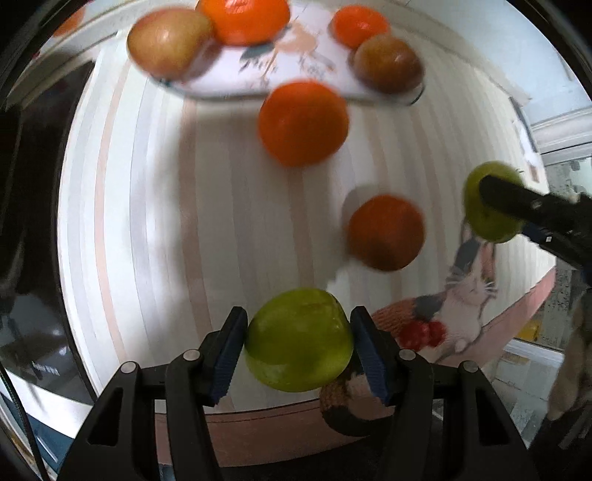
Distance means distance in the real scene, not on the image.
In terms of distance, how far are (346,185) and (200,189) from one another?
0.120 m

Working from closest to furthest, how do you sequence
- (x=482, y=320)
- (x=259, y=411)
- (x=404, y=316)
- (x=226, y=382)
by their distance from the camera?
(x=226, y=382)
(x=259, y=411)
(x=404, y=316)
(x=482, y=320)

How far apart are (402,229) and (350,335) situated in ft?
0.267

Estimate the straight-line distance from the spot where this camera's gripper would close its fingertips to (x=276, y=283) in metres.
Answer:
0.049

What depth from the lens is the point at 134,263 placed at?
15.0 centimetres

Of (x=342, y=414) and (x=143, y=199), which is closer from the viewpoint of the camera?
(x=143, y=199)

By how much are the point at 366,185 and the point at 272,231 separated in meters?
0.091

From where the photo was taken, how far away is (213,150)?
0.524ft

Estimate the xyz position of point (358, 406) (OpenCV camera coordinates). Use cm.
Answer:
(6.5, 16.9, 19.9)

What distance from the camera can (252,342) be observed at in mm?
101

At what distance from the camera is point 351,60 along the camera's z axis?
0.165 meters

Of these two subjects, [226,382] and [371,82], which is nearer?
[226,382]

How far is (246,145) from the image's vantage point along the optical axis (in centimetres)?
16.5

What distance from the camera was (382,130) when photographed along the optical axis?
191 millimetres

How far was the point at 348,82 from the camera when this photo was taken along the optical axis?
173 mm

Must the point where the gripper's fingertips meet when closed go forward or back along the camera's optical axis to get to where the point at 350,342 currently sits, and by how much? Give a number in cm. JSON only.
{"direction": "back", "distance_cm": 2.8}

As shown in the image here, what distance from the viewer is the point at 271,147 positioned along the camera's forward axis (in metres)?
0.134

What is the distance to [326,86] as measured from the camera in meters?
0.124

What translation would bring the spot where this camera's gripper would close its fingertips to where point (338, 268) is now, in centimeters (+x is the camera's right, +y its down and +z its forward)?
(3.4, -2.1, 5.5)

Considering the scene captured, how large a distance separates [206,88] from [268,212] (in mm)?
124

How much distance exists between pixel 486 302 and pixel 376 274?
0.715 feet

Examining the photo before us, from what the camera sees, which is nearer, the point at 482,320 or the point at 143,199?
the point at 143,199

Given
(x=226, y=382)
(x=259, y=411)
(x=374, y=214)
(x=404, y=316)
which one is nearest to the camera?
(x=226, y=382)

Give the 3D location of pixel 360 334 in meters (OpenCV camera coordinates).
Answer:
(0.029, 0.038, 0.096)

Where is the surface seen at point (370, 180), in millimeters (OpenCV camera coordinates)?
(65, -64, 189)

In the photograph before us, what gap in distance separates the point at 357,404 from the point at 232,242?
8.26 inches

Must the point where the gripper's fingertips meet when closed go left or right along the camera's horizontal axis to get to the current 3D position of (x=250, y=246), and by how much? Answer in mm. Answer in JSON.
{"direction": "left", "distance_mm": 36}
